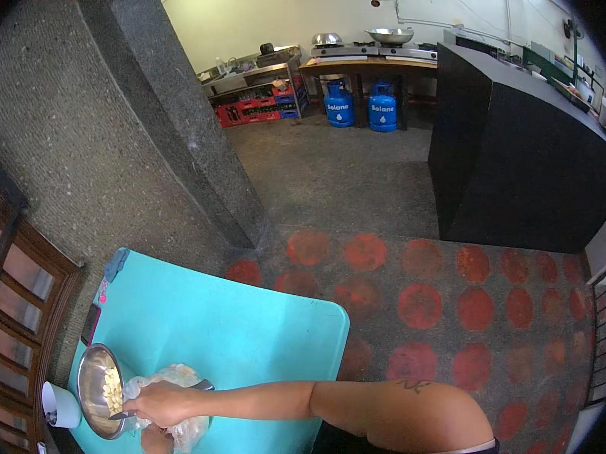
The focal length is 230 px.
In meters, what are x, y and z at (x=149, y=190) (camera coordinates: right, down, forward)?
(-0.682, -0.171, 0.868)

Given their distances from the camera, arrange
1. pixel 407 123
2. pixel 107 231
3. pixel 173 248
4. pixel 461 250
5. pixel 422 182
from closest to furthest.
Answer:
pixel 107 231 → pixel 173 248 → pixel 461 250 → pixel 422 182 → pixel 407 123

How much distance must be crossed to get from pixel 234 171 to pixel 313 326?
0.967m

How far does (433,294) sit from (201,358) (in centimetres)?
112.7

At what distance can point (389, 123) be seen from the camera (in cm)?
203.0

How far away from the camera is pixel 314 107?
8.246 ft

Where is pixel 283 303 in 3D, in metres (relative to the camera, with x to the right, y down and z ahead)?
(-0.040, 0.163, 0.481)

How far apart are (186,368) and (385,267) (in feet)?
3.601

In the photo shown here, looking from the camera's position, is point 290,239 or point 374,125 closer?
point 290,239

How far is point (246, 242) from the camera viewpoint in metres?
1.389

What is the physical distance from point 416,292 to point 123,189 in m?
1.473

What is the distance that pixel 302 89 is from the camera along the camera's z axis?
2.518 metres

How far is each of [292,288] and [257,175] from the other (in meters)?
1.297

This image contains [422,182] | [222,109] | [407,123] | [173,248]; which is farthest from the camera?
[222,109]

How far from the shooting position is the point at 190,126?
0.841 meters

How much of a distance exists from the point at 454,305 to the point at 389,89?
6.377 ft

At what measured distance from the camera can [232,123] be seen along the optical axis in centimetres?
301.1

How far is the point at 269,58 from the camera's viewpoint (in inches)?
85.84

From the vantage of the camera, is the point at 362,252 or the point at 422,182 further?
the point at 422,182

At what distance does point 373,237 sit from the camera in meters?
1.352

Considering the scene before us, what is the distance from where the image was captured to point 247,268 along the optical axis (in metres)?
1.377

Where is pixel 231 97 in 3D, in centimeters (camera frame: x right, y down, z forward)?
(-94.0, -176.7, 268.6)

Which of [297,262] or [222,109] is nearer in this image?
[297,262]
